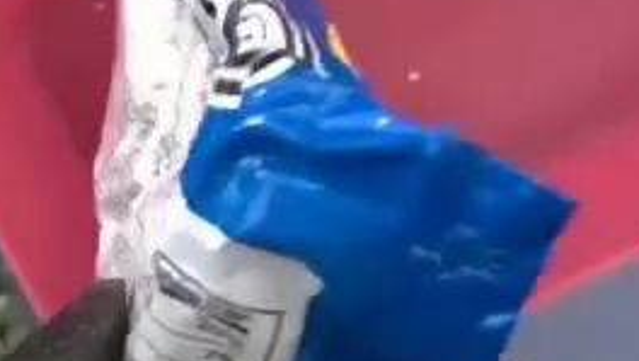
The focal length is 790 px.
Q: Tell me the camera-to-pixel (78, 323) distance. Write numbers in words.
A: Nine centimetres.
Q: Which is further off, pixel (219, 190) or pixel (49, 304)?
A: Pixel (49, 304).
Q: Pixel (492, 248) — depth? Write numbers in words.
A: Six centimetres.
